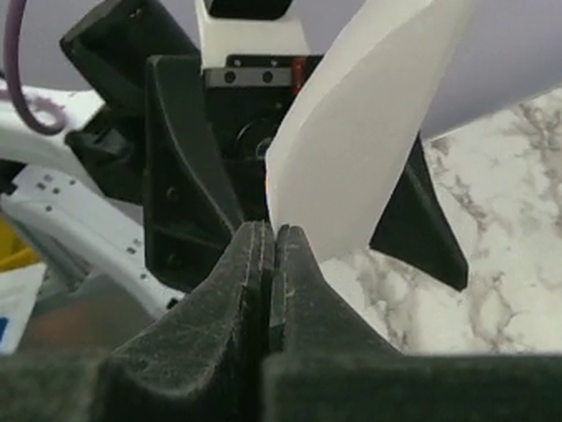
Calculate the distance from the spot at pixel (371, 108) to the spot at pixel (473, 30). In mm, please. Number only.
730
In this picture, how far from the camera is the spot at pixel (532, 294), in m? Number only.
0.654
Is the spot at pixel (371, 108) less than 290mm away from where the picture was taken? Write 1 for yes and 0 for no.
1
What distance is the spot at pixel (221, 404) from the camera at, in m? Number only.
0.055
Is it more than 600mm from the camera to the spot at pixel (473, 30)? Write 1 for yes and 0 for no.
1
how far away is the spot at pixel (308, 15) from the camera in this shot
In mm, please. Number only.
781
